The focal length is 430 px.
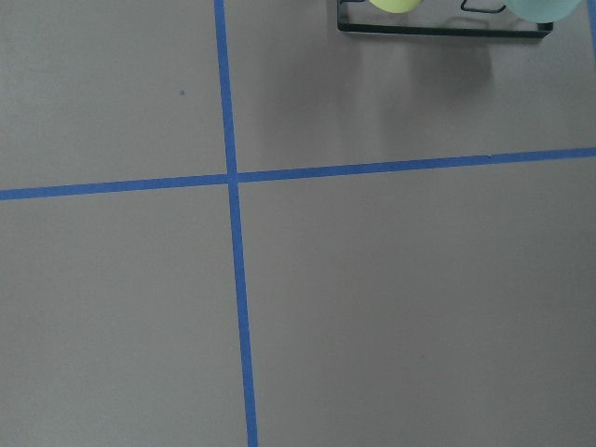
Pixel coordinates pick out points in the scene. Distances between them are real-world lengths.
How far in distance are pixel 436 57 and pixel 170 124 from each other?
27.3 centimetres

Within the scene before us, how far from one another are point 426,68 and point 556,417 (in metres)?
0.375

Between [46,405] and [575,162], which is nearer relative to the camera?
[46,405]

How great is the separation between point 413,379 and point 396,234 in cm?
14.4

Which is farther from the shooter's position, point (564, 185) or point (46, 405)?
point (564, 185)

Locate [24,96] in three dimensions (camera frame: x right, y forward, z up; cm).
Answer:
(-26.3, 41.4, 12.4)

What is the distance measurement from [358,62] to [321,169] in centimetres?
11.3

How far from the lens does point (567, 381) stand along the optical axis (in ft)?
1.425

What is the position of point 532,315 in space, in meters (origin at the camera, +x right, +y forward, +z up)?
(0.235, 0.434, -0.090)

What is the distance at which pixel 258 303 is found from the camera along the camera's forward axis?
1.380ft

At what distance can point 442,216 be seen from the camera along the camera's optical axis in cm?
43.2

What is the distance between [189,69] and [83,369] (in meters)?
0.306

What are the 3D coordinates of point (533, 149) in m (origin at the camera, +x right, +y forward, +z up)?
(0.238, 0.438, 0.077)

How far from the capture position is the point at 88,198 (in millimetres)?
414

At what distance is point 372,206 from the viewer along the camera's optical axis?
428 millimetres

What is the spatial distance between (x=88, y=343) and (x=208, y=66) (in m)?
0.290

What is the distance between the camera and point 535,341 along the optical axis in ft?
1.423

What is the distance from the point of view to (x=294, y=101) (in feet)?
1.400

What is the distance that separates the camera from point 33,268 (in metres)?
0.410

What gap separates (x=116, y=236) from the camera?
1.361ft
